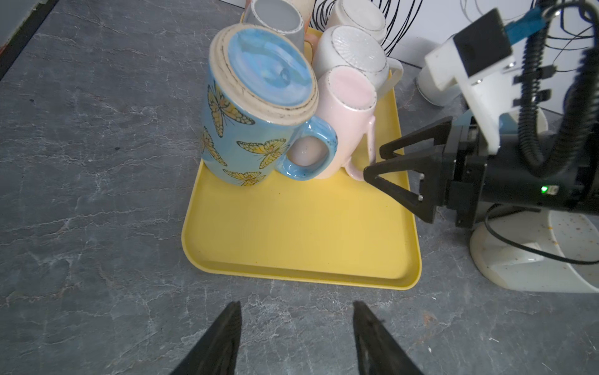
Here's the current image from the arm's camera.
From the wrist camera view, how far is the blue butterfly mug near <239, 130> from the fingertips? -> 11.3cm.
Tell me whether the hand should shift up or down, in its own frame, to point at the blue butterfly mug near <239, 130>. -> Up.
